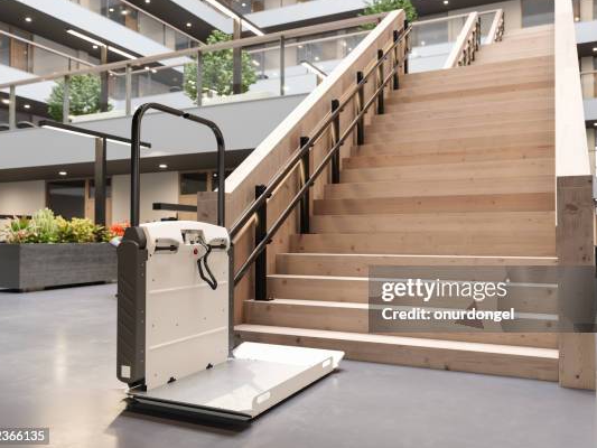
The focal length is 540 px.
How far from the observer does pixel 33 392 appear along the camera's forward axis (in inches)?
101

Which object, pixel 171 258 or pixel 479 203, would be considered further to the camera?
pixel 479 203

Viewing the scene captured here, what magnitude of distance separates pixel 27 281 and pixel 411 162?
5.12 metres

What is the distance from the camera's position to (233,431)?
208cm

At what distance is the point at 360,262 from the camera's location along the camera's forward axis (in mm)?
3735

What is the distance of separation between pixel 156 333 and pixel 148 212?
40.8 ft

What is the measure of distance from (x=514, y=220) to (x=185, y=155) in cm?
791

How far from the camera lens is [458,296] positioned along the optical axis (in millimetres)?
3229

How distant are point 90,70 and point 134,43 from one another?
8999 mm

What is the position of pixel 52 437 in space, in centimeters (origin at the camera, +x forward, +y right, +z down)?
(202, -91, 78)

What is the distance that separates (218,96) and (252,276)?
6.49 meters

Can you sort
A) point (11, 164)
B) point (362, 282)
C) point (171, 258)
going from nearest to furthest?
1. point (171, 258)
2. point (362, 282)
3. point (11, 164)

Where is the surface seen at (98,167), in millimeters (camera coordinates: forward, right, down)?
(10465, -3827, -1080)

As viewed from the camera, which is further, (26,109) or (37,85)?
(26,109)

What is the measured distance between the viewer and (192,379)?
8.22 feet

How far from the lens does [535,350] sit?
284cm

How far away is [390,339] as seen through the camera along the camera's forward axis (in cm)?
310

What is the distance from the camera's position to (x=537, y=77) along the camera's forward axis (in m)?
5.78

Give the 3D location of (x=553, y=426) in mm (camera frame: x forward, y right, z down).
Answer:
(2092, 987, 781)

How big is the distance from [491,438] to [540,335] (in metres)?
1.08

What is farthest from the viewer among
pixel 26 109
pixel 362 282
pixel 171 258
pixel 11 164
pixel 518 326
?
pixel 26 109

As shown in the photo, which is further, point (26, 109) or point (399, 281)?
point (26, 109)

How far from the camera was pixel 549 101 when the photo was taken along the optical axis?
5.15 m
